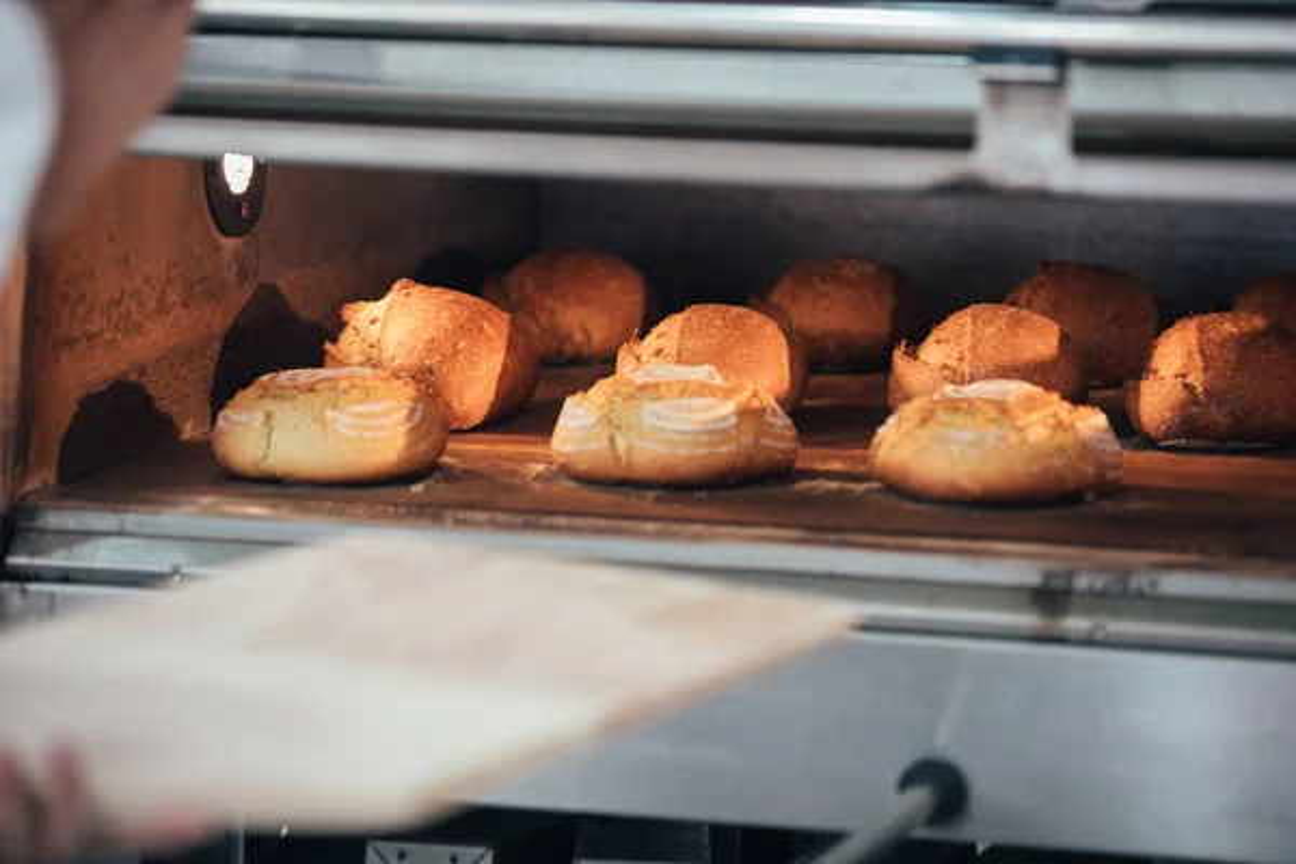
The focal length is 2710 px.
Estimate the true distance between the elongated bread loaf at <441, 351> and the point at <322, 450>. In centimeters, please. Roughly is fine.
The real-world distance between the elongated bread loaf at <441, 351> and the point at <322, 450> is approximately 25 cm.
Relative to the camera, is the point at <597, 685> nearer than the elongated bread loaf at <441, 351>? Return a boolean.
True
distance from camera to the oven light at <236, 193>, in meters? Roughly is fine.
Looking through the camera, the oven light at <236, 193> is about 1.97 m away.
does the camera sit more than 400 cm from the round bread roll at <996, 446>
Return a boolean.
False
